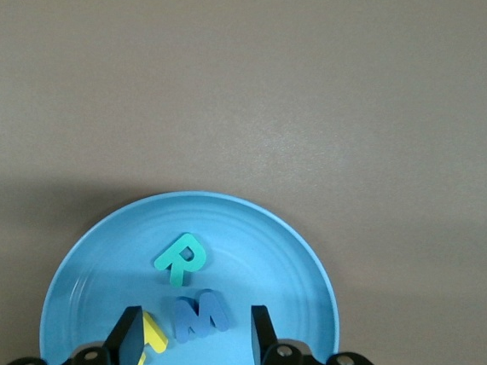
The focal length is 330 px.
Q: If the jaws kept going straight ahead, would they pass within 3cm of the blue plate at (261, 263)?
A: No.
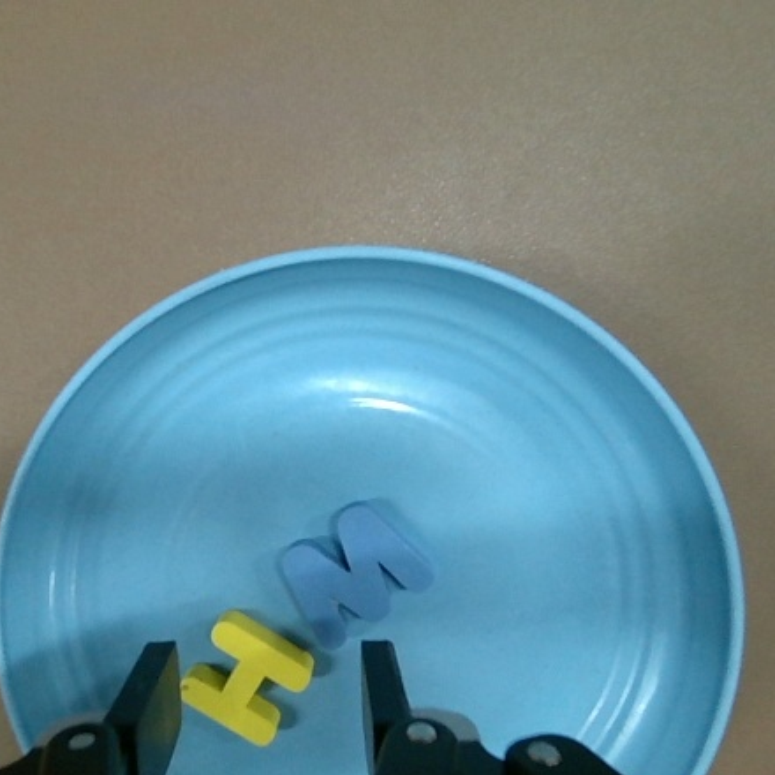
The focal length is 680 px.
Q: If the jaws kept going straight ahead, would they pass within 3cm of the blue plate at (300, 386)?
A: No.
